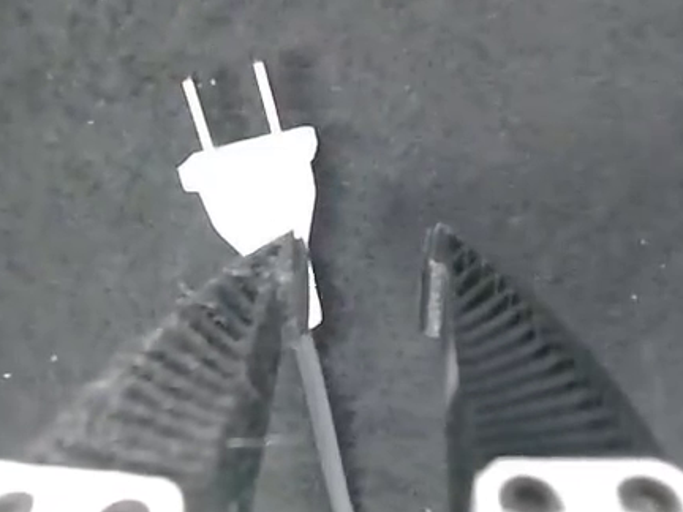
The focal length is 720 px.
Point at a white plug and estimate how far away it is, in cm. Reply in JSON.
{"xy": [253, 184], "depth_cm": 13.6}
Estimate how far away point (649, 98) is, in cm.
13.6
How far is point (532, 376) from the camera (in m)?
0.092
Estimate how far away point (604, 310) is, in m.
0.148
